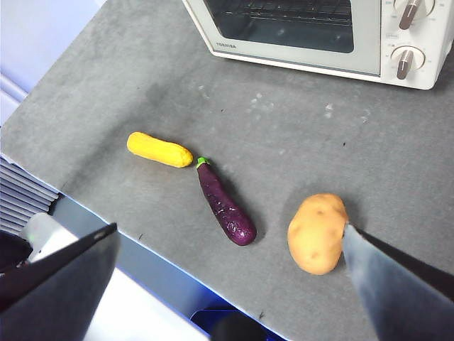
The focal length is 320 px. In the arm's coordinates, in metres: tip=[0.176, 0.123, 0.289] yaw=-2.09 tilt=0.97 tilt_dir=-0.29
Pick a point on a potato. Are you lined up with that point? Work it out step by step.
Potato: pixel (316, 227)
Spot straight below the gripper: (307, 320)
Gap right in the image ≈ 0.025 m
Gap up in the image ≈ 0.083 m
Image right, in the arm's axes = (cos(yaw), sin(yaw)) = (cos(-2.09), sin(-2.09)) = (-0.496, -0.868)
Image up, in the arm's axes = (-sin(yaw), cos(yaw)) = (0.868, -0.496)
Move = gap right · image right + gap up · image up = 0.025 · (-0.496, -0.868) + 0.083 · (0.868, -0.496) = (0.060, -0.063) m
New position = tip + move = (0.176, 0.123) + (0.060, -0.063) = (0.236, 0.060) m
Distance to move = √(0.060² + (-0.063)²) = 0.087 m
Lined up (within 0.02 m)? 0.087 ≥ 0.02, so no
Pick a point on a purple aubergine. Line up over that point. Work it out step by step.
Purple aubergine: pixel (237, 225)
Spot straight below the gripper: (307, 320)
Gap right in the image ≈ -0.072 m
Gap up in the image ≈ 0.106 m
Image right, in the arm's axes = (cos(yaw), sin(yaw)) = (cos(-2.09), sin(-2.09)) = (-0.496, -0.868)
Image up, in the arm's axes = (-sin(yaw), cos(yaw)) = (0.868, -0.496)
Move = gap right · image right + gap up · image up = -0.072 · (-0.496, -0.868) + 0.106 · (0.868, -0.496) = (0.128, 0.010) m
New position = tip + move = (0.176, 0.123) + (0.128, 0.010) = (0.304, 0.133) m
Distance to move = √(0.128² + 0.010²) = 0.128 m
Lined up before the move (within 0.02 m)? 0.128 ≥ 0.02, so no
